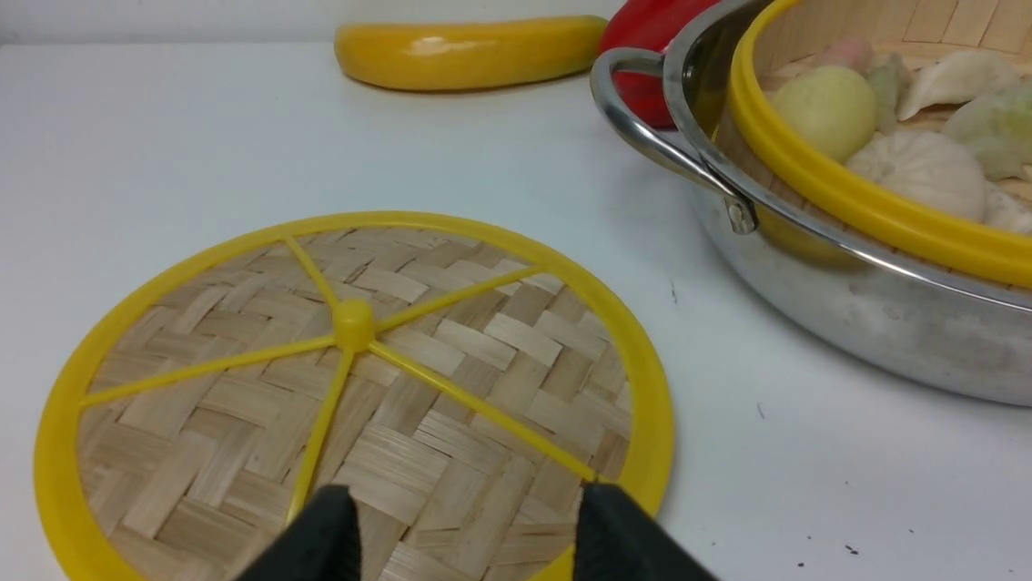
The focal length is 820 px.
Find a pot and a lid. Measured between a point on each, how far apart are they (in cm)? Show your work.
Pot: at (936, 324), depth ≈ 26.6 cm
Lid: at (387, 353), depth ≈ 28.1 cm
Gap across the image ≈ 17.9 cm
Depth gap = 28.1 - 26.6 = 1.5 cm
Total distance = √(gap across the image² + depth gap²) = √(17.9² + 1.5²) = 18.0 cm
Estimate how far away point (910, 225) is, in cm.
27.7
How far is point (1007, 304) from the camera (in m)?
0.242
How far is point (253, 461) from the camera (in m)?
0.258
